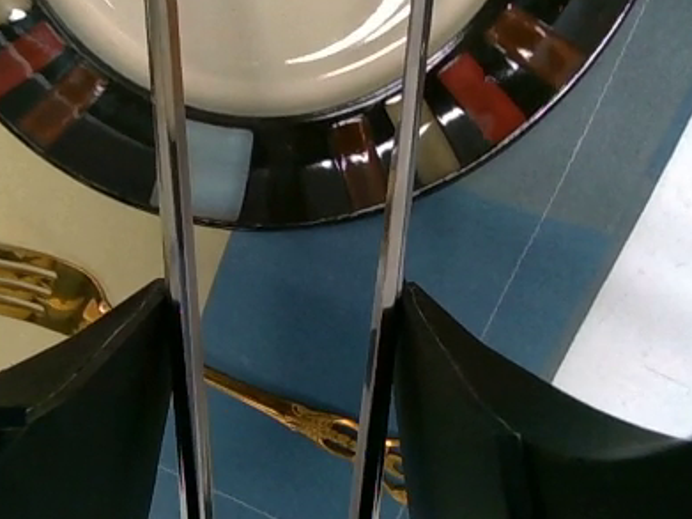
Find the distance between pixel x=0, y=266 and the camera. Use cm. 23.6 cm
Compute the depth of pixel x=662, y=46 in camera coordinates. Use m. 0.201 m
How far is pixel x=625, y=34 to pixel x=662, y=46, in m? 0.011 m
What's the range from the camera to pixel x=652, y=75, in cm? 20.4 cm
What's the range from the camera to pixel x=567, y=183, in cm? 21.5 cm
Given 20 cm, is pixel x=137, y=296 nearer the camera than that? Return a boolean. true
